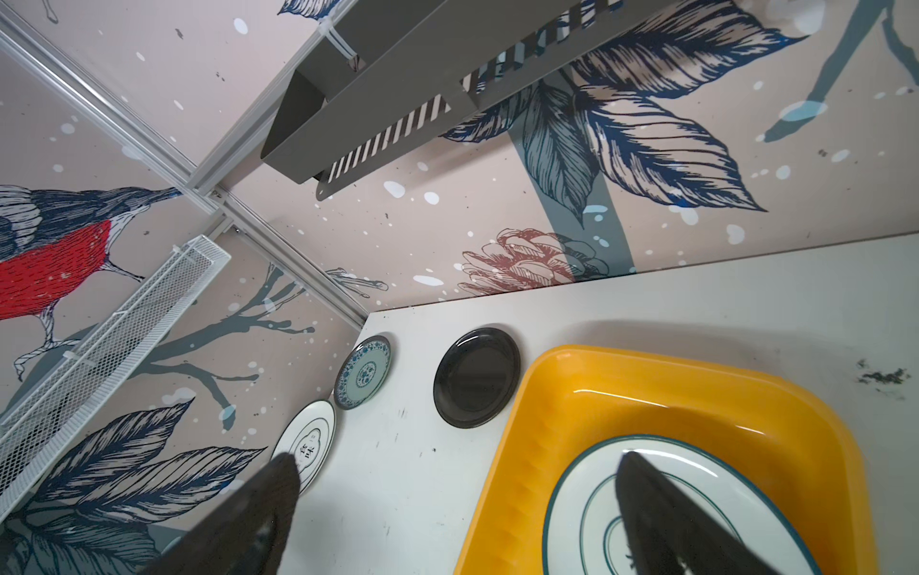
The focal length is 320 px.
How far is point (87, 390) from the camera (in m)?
0.447
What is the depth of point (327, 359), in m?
0.774
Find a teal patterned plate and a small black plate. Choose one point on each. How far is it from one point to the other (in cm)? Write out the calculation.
Teal patterned plate: at (362, 374), depth ≈ 66.8 cm
Small black plate: at (476, 378), depth ≈ 49.4 cm
Gap across the image ≈ 23.1 cm
Depth gap = 66.8 - 49.4 = 17.4 cm
Distance = √(gap across the image² + depth gap²) = √(23.1² + 17.4²) = 28.9 cm
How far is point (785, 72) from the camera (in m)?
0.274
